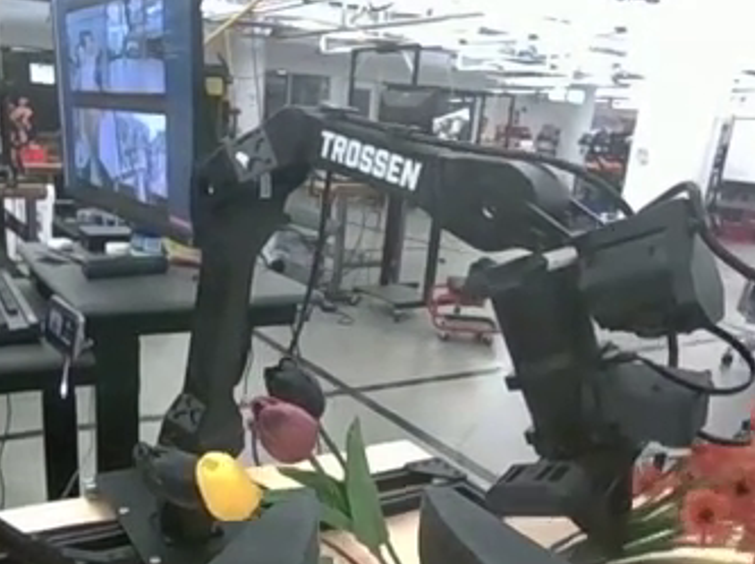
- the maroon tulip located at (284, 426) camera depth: 54.7 cm
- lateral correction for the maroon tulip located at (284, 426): left
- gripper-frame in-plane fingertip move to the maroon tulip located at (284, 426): left by 2.2 cm, down by 16.3 cm
